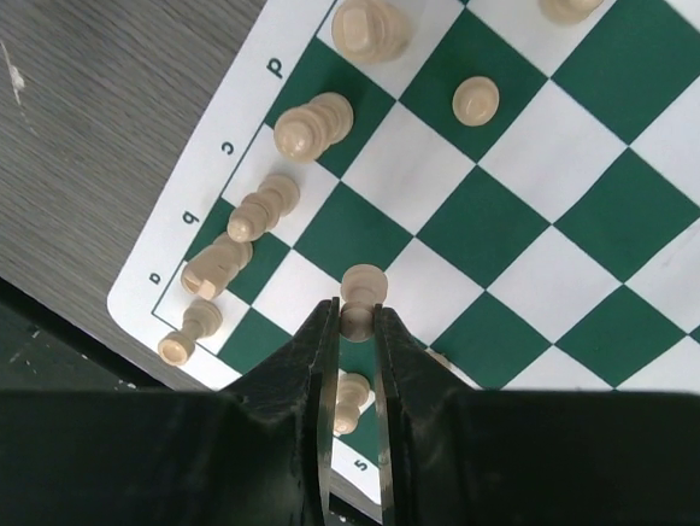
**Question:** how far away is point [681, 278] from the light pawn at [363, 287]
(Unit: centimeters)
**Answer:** Roughly 12.3cm

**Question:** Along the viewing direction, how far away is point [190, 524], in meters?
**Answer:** Roughly 0.035m

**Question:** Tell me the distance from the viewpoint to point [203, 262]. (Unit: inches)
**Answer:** Roughly 6.9in

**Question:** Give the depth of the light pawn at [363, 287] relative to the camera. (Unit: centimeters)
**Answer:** Roughly 15.7cm

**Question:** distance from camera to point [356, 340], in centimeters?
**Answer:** Roughly 14.8cm

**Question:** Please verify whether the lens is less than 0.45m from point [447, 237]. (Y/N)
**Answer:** Y

